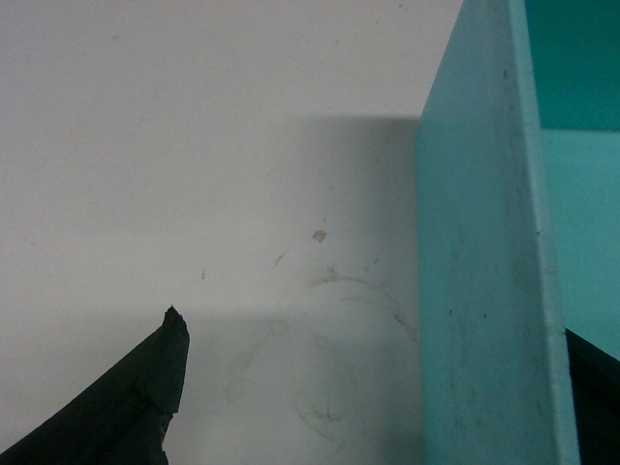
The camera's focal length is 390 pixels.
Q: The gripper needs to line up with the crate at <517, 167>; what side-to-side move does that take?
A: My estimate is 0.026 m to the right.
